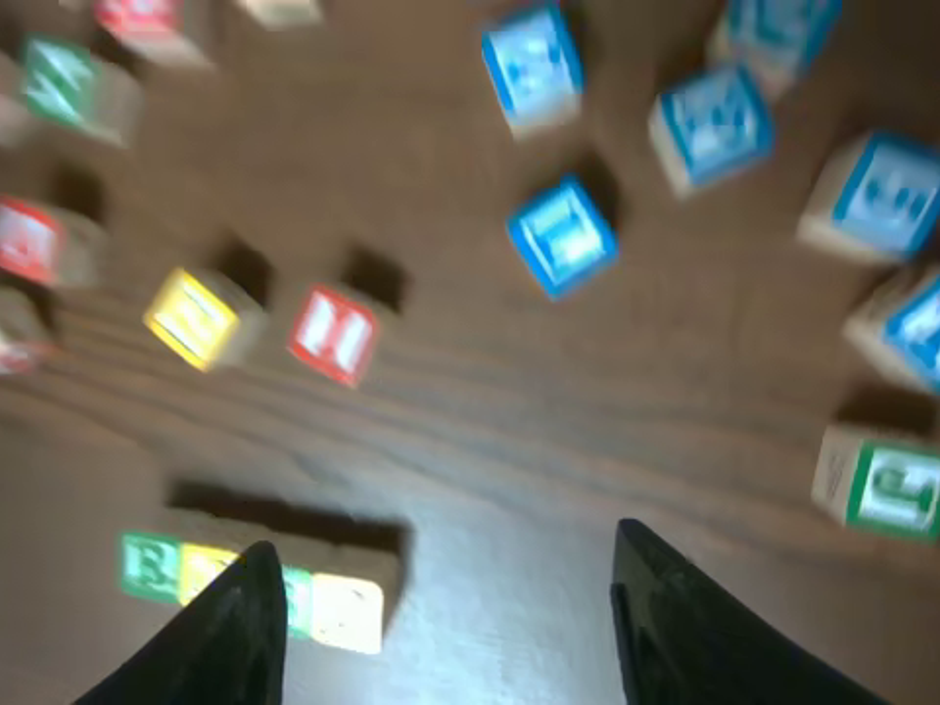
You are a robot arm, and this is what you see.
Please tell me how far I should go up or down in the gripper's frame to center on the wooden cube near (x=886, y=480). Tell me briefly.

The gripper should go 6.0 centimetres down.

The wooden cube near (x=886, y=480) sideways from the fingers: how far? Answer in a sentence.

The left/right gap between the gripper fingers and the wooden cube near (x=886, y=480) measures 15.7 centimetres to the right.

